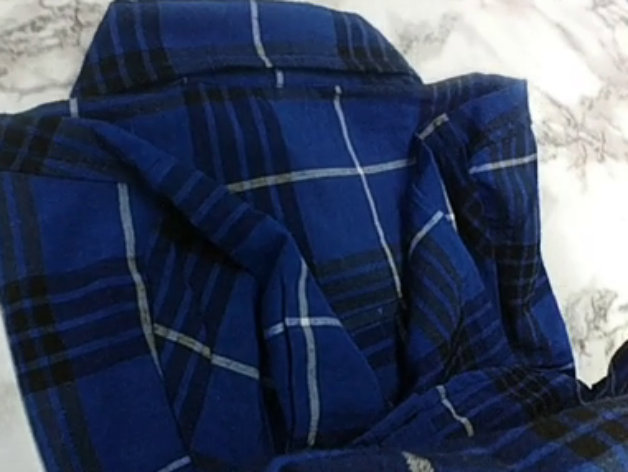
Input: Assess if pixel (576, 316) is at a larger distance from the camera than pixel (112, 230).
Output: Yes.
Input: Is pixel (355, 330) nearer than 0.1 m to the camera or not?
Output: No.
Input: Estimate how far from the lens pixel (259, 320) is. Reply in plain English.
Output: The distance between the camera and pixel (259, 320) comes out to 0.209 m.
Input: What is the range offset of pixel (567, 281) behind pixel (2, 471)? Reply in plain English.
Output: Behind pixel (2, 471), at a greater camera distance, sits pixel (567, 281), by 0.170 m.
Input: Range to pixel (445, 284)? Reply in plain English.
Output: Looking through the camera, pixel (445, 284) is about 0.248 m away.
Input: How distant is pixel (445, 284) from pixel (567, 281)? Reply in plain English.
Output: The segment joining pixel (567, 281) and pixel (445, 284) has a length of 0.133 m.
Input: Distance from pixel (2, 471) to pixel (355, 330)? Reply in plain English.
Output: The Euclidean distance from pixel (355, 330) to pixel (2, 471) measures 0.150 m.
